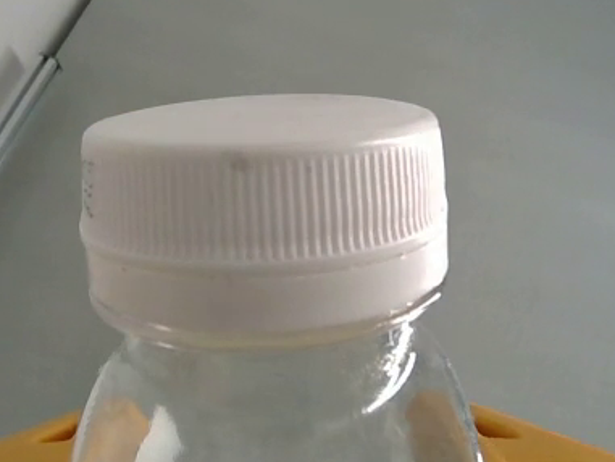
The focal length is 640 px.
I need to know which is nearer the camera, the white cap located at column 265, row 191 or pixel column 141, row 15. Answer in JSON. -> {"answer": "white cap located at column 265, row 191"}
I need to know which is nearer the camera, pixel column 538, row 63 or pixel column 66, row 375. Answer in JSON. -> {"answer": "pixel column 66, row 375"}
I need to know which is nearer the camera, pixel column 451, row 183 or pixel column 155, row 362. Answer in JSON. -> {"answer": "pixel column 155, row 362"}
Range to pixel column 262, row 26? (Unit: inches) Round it. Answer in JSON. -> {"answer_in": 39}
Tell me the distance between the camera and pixel column 44, row 57. (Unit: inches) Round it. Answer in JSON. -> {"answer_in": 36}
Not the pixel distance, the real one: how far is pixel column 44, row 57 from the white cap located at column 265, row 191? (Unit: inches) Round it. Answer in JSON. -> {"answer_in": 38}
what is distance between pixel column 155, row 362 and pixel column 538, row 63
(Unit: inches) Round it. Answer in JSON. -> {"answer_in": 40}
